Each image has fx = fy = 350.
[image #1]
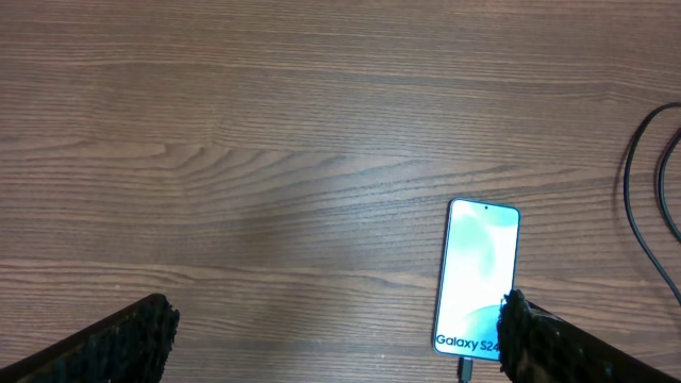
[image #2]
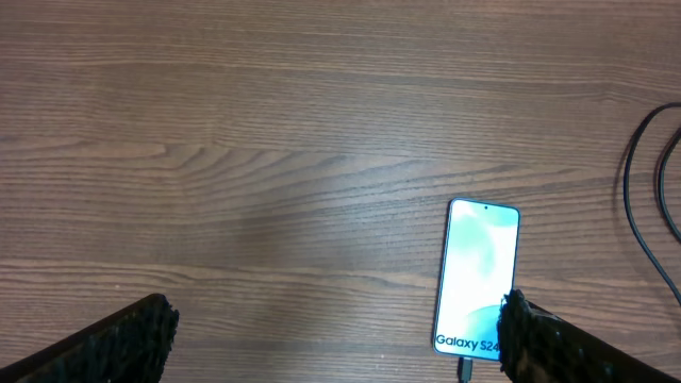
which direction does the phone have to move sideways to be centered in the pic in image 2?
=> left
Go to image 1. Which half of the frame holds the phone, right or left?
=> right
